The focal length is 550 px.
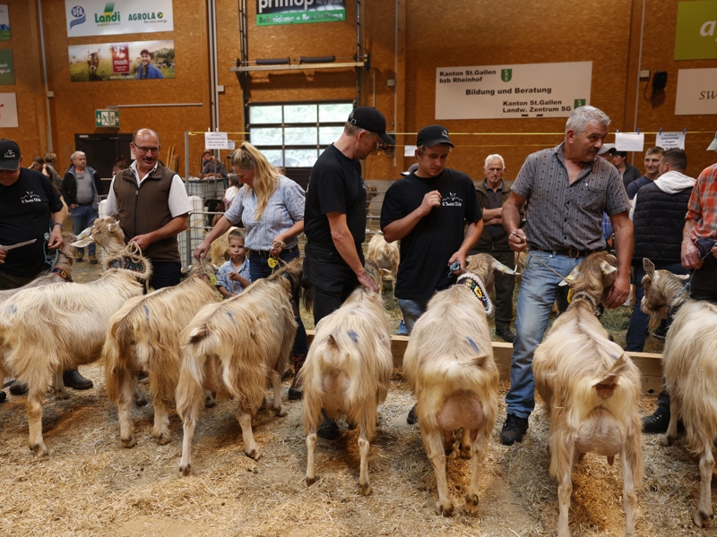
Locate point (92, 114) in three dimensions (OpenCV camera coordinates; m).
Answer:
(-8.02, -4.66, 16.30)

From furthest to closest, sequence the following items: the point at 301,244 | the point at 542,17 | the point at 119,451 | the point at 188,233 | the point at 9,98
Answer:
1. the point at 9,98
2. the point at 542,17
3. the point at 301,244
4. the point at 188,233
5. the point at 119,451

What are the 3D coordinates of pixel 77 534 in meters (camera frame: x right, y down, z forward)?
(-1.53, 1.45, 2.94)

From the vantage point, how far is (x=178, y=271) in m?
4.89

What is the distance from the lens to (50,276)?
4384 mm

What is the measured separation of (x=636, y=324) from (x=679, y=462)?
1.69m

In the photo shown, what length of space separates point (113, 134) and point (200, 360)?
49.0 ft

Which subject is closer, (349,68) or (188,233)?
(188,233)

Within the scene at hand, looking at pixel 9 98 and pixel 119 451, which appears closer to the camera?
pixel 119 451

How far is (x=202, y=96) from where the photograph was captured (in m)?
15.5

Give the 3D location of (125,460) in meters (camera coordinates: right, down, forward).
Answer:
(-1.59, 1.31, 3.69)

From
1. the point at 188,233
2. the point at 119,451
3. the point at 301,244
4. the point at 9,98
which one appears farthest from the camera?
the point at 9,98

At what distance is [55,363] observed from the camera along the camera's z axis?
12.4 feet

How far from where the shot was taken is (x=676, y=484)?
3.43m

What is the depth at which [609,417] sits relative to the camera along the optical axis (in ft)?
9.11

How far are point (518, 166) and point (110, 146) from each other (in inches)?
463

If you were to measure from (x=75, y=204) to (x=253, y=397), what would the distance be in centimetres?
879

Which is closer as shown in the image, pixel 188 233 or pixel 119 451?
pixel 119 451

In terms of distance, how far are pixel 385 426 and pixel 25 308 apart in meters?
2.71

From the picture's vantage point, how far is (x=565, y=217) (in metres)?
3.67

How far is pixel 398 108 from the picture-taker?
14.4m

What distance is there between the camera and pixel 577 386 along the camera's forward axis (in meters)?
2.81

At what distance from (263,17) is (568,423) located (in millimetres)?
14738
